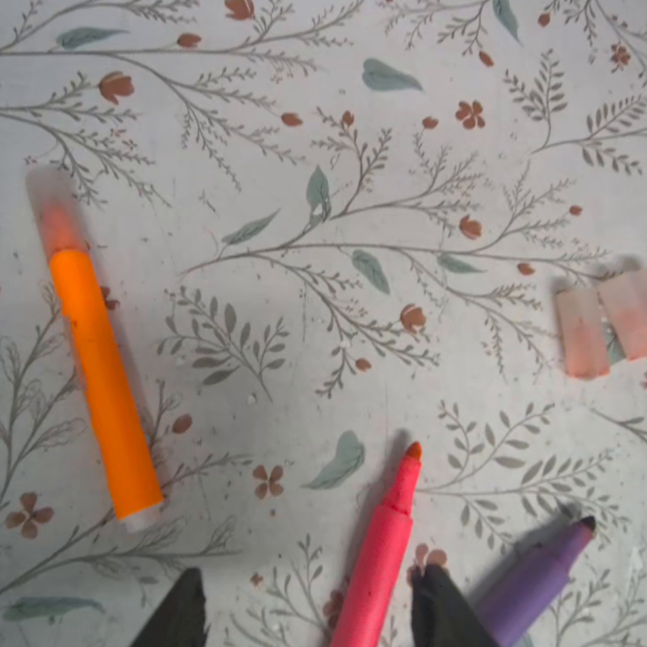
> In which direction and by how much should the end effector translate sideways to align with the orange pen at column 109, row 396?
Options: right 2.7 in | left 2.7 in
left 2.7 in
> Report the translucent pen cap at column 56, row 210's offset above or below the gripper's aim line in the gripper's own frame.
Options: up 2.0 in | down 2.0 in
up 2.0 in
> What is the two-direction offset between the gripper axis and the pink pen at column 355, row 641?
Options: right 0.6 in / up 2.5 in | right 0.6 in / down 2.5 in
right 0.6 in / down 2.5 in
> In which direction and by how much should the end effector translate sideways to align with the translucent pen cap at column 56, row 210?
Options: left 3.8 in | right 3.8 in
left 3.8 in
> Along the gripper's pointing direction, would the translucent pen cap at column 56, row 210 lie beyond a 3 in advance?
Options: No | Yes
Yes
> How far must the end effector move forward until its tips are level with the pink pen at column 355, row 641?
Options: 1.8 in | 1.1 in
1.1 in
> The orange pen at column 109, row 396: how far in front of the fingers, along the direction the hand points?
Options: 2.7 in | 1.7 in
2.7 in
